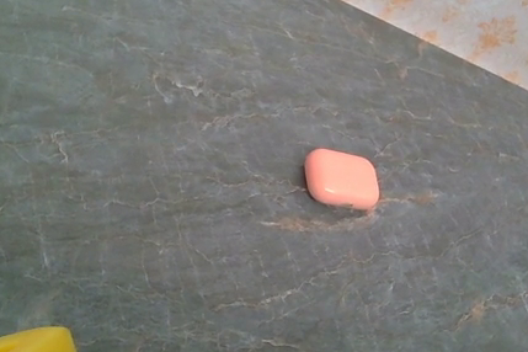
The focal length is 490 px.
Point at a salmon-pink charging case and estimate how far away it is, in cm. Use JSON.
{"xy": [339, 177], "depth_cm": 35.6}
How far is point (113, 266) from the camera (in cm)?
26.5
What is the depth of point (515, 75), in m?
0.660
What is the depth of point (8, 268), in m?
0.240
